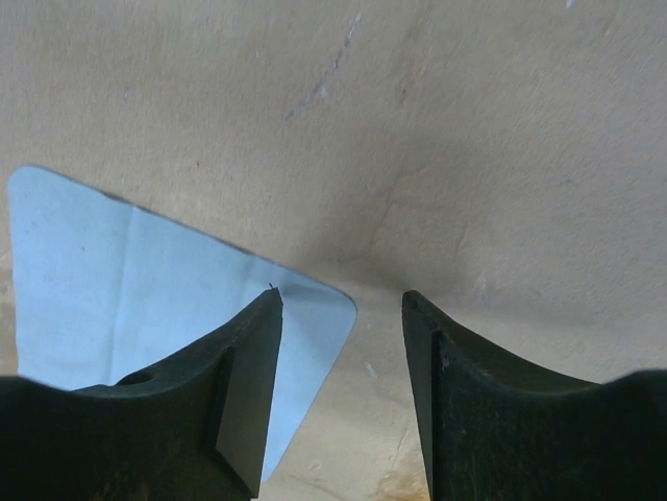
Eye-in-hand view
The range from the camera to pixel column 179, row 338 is 176 mm.
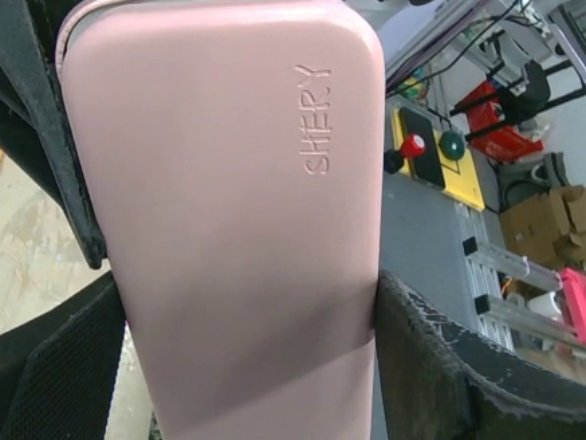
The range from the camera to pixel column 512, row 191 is 3061 mm.
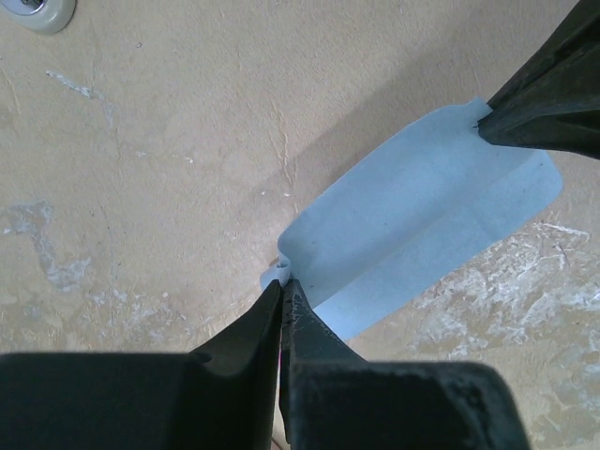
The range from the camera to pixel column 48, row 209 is 205 mm.
